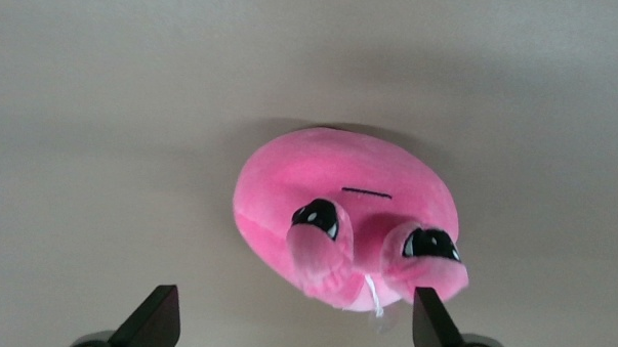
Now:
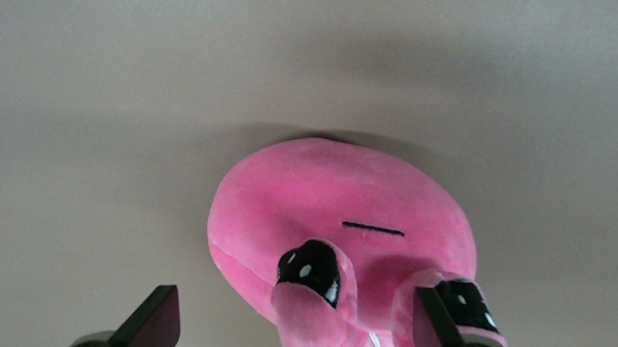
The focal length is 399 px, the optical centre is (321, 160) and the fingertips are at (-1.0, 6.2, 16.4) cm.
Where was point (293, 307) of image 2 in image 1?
[303, 239]
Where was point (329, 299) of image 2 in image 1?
[330, 234]
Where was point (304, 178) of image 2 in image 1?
[312, 156]
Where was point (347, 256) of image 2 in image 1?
[345, 211]
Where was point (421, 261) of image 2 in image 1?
[405, 217]
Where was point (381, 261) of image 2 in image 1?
[373, 217]
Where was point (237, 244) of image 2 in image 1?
[258, 210]
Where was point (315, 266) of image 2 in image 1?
[319, 213]
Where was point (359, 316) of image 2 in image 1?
[355, 256]
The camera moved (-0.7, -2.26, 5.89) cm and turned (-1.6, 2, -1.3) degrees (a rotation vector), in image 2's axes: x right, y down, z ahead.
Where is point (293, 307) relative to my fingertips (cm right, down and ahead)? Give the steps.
In image 1: (303, 239)
Lens distortion: small
Without the rotation = (303, 239) rotated by (1.6, -2, 1.3) degrees = (287, 227)
Disparity in y = 227 − 307 = -80 px
Pixels from centre = 227 − 160 = 67 px
Depth = (focal length × move down − pixels from centre × move ahead) / disparity = (399 × (-2.26) − 67 × 5.89) / (-80) = (-901.74 − 394.63) / (-80) = -1296.37 / (-80) = 16.2 cm
Right of the camera = (x − centre x) × depth / focal length = (293 − 321) × 16.2 / 399 = -1.1 cm
Down from the camera = (y − centre y) × depth / focal length = (307 − 160) × 16.2 / 399 = 6.0 cm
From the fingertips = (right, down, depth) − fingertips = (-1.1, 6.0, 16.2) − (-1.0, 6.2, 16.4) = (-0.1, -0.2, -0.2) cm
Between the fingers? yes
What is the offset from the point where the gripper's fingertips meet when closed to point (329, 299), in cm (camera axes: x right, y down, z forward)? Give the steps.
In image 1: (330, 234)
Lens distortion: small
Without the rotation = (330, 234) rotated by (1.6, -2, 1.3) degrees = (315, 223)
Disparity in y = 223 − 299 = -76 px
Pixels from centre = 223 − 160 = 63 px
Depth = (focal length × move down − pixels from centre × move ahead) / disparity = (399 × (-2.26) − 63 × 5.89) / (-76) = (-901.74 − 371.07) / (-76) = -1272.81 / (-76) = 16.7 cm
Right of the camera = (x − centre x) × depth / focal length = (329 − 321) × 16.7 / 399 = 0.3 cm
Down from the camera = (y − centre y) × depth / focal length = (299 − 160) × 16.7 / 399 = 5.8 cm
From the fingertips = (right, down, depth) − fingertips = (0.3, 5.8, 16.7) − (-1.0, 6.2, 16.4) = (1.3, -0.4, 0.3) cm
Between the fingers? yes
